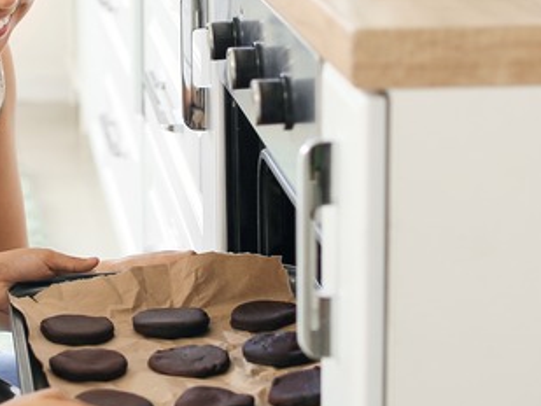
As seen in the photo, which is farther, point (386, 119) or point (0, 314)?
point (0, 314)

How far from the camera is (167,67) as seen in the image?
2141 mm

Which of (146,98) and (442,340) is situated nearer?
(442,340)

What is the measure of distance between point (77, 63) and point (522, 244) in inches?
144

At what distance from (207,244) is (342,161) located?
31.1 inches

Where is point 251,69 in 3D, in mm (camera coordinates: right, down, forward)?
(-16, -111, 1318)

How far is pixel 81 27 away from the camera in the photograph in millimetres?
4256

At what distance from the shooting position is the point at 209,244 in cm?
178

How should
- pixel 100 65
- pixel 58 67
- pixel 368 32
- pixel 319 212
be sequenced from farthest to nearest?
pixel 58 67 → pixel 100 65 → pixel 319 212 → pixel 368 32

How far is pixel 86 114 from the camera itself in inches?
165

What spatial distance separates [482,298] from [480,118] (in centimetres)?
11

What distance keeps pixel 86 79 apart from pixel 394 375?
312 centimetres

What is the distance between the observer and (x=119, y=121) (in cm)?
316

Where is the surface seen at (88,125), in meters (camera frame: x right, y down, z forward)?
(-0.47, -0.20, 4.14)

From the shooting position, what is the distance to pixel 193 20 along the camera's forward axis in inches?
68.0

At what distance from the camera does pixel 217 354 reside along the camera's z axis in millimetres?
1270

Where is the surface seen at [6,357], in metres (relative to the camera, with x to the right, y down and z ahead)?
(-0.30, 0.18, 1.81)

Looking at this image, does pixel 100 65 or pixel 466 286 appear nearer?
pixel 466 286

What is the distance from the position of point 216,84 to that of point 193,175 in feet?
0.88

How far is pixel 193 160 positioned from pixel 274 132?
62cm

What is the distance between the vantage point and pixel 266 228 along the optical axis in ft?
5.22

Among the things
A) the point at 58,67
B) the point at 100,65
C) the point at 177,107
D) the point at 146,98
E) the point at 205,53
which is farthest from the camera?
the point at 58,67

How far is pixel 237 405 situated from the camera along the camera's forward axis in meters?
1.15
